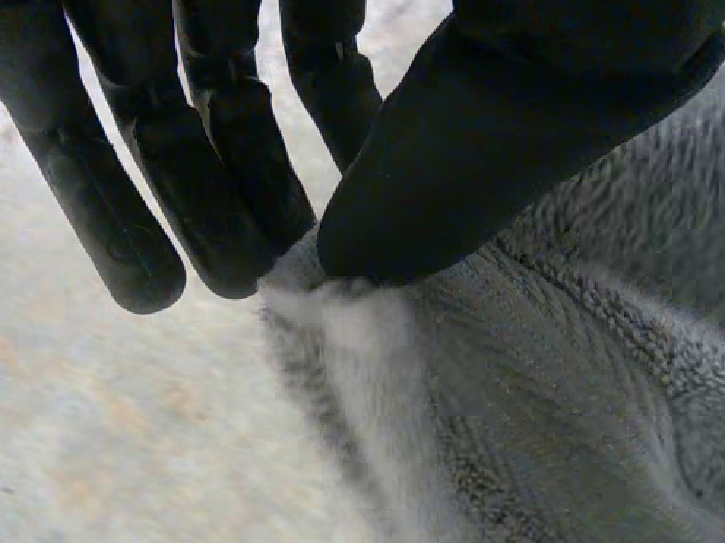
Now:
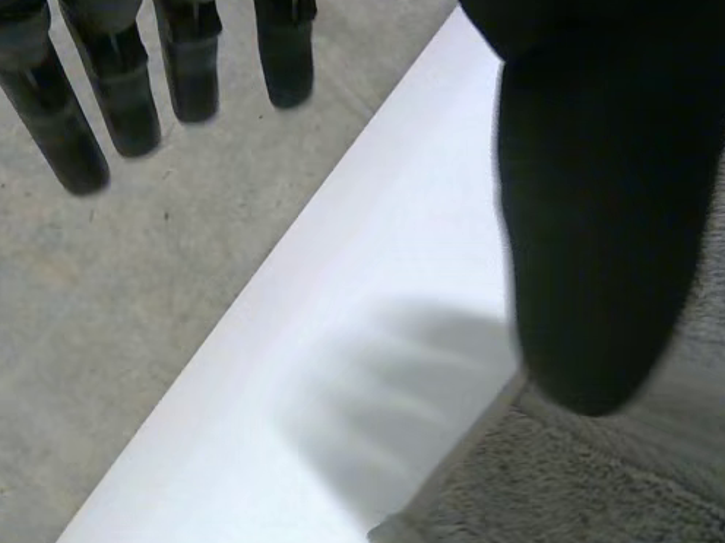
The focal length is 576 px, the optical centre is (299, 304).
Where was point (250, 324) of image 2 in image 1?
out of view
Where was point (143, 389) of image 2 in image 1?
out of view
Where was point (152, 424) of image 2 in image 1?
out of view
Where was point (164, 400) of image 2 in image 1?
out of view
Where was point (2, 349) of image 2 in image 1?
out of view
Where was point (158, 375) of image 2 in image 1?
out of view
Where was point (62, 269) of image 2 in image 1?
out of view
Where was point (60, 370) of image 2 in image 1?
out of view
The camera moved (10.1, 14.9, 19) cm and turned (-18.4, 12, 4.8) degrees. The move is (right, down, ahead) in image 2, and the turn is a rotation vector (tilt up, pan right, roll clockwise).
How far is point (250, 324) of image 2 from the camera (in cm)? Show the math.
Same point in image 1: out of view, so can't triangulate
Depth ≈ 47.4 cm
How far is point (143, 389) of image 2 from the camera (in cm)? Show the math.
Same point in image 1: out of view, so can't triangulate
Depth ≈ 54.2 cm
